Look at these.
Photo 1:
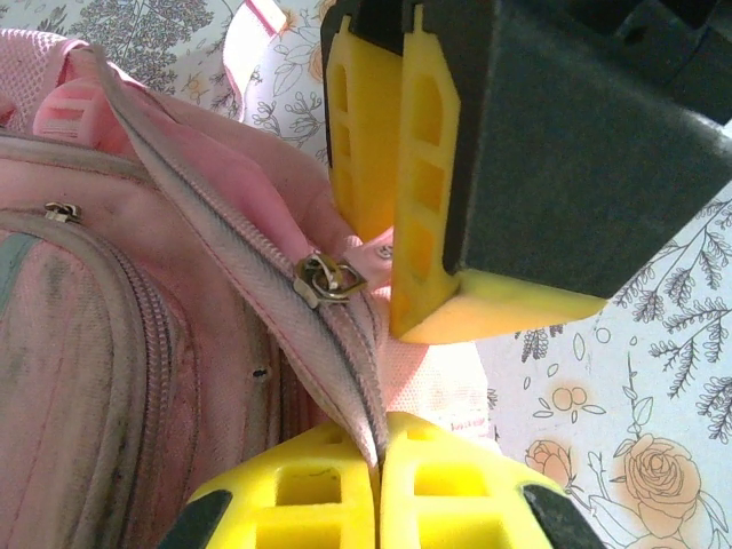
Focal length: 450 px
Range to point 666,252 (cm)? That's 19.3 cm.
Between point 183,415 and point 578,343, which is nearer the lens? Point 183,415 is closer.
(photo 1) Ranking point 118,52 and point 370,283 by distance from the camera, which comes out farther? Point 118,52 is further away.
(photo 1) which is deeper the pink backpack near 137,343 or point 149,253 The more distant is point 149,253.
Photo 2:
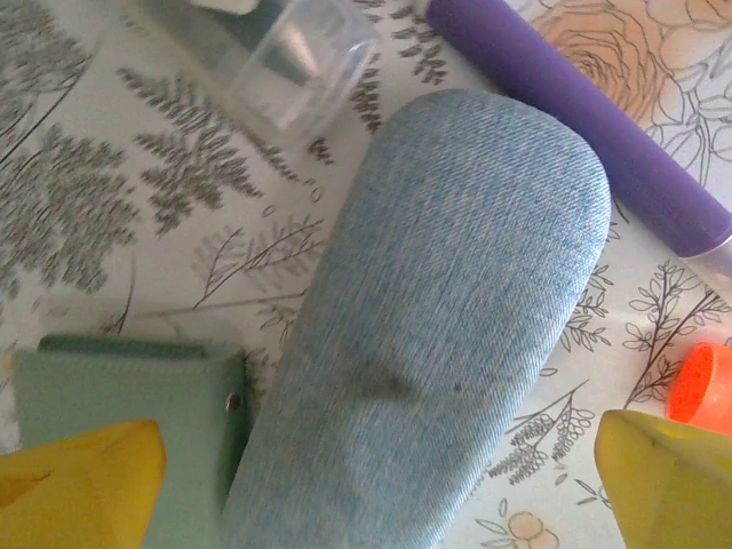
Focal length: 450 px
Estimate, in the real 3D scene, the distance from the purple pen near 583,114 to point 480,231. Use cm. ~4.2 cm
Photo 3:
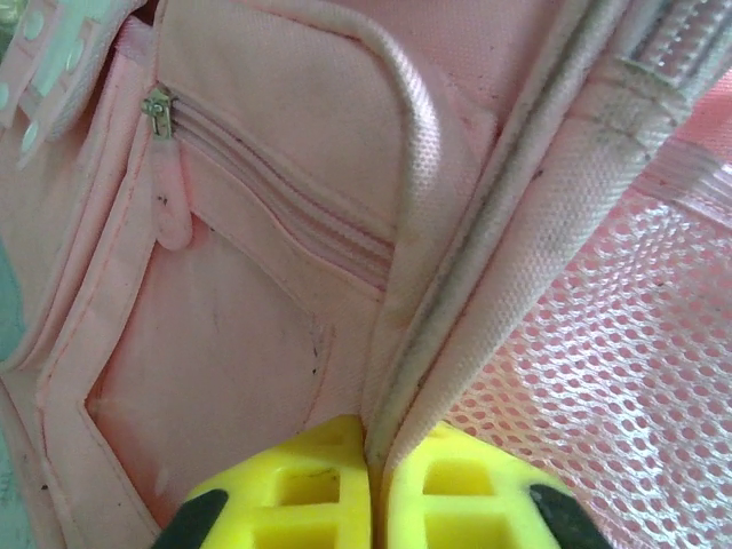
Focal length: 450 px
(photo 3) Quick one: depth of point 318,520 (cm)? Depth: 5.7 cm.
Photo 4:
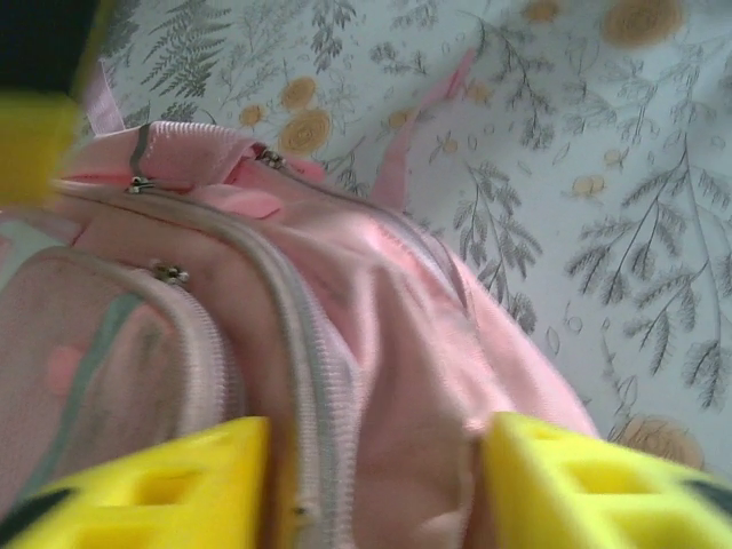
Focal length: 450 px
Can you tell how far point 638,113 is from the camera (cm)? Approximately 21.5 cm.
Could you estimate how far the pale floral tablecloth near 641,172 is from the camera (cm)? About 20.3 cm from the camera.
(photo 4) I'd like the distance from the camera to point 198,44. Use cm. 39.2 cm, roughly.
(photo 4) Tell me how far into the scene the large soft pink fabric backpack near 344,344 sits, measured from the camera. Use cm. Its depth is about 10.0 cm.
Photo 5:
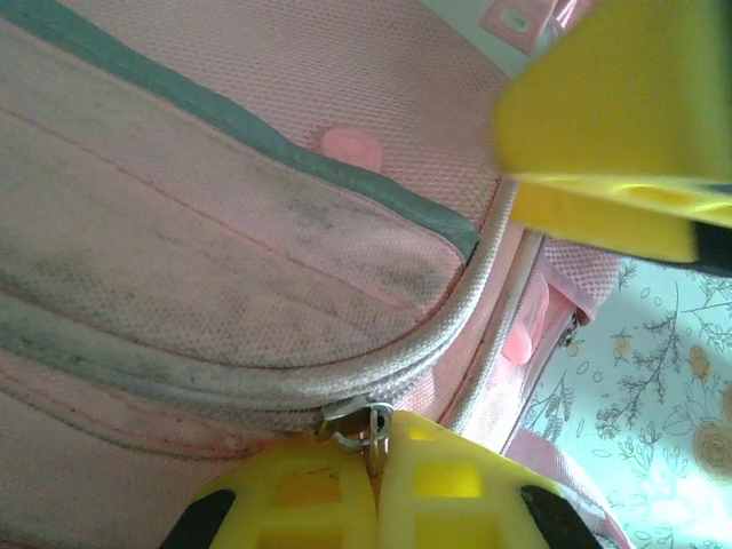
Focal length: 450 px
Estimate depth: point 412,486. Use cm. 6.5 cm from the camera.
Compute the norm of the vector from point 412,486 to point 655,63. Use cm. Around 6.8 cm.
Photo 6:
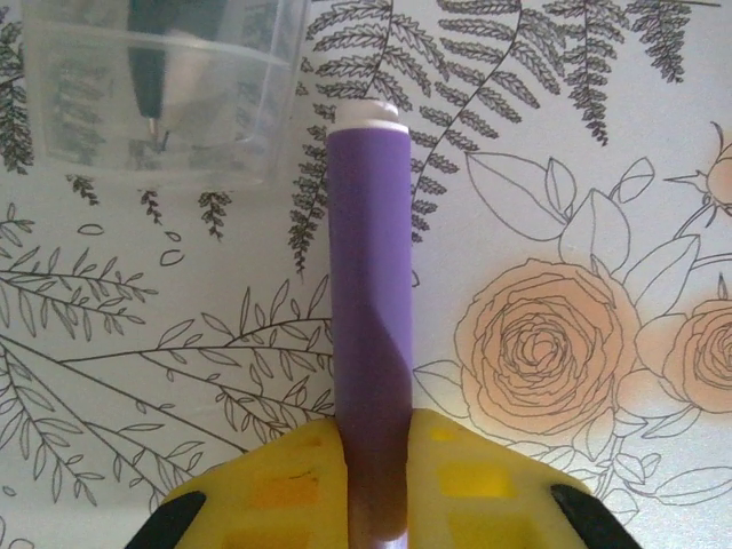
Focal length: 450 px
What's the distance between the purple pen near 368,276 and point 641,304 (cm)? ~6.0 cm
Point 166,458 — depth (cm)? Approximately 9.5 cm.
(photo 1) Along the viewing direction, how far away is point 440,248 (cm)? Depth: 7.1 cm.
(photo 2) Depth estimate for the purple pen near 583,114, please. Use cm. Around 10.8 cm.
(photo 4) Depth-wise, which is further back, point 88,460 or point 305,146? Farther: point 305,146
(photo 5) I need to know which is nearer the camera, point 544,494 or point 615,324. Closer: point 544,494
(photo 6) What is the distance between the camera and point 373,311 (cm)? I'd estimate 8.3 cm.
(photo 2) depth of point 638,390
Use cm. 13.0 cm from the camera.
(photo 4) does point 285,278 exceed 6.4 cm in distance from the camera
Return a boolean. True
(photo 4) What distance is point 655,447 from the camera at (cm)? That's 16.0 cm.
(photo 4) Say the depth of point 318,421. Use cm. 8.3 cm.
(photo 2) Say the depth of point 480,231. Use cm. That's 9.8 cm.
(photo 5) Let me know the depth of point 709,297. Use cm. That's 31.3 cm.
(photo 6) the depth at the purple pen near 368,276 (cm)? 8.2 cm from the camera.
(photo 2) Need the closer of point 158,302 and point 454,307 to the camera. Point 454,307.
